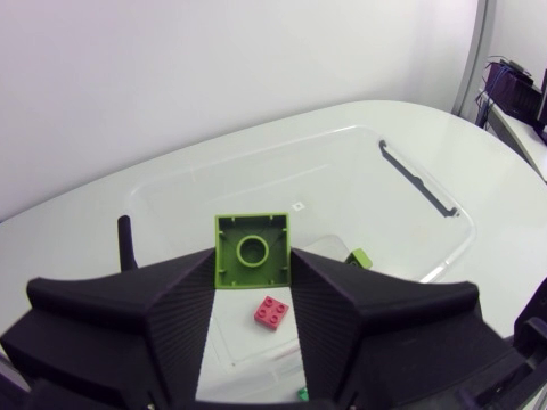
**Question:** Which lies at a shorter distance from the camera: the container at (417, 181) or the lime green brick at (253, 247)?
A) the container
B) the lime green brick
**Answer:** B

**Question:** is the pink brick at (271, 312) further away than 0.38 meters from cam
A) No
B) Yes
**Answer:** A

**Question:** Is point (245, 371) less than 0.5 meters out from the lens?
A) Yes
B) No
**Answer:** A

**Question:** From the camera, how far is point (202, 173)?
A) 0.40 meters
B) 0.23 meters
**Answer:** B

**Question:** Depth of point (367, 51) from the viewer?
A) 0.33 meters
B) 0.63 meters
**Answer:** B

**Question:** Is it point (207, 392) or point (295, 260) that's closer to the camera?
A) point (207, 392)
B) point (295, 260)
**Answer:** B

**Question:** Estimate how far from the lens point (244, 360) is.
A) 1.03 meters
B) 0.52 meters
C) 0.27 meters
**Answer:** C

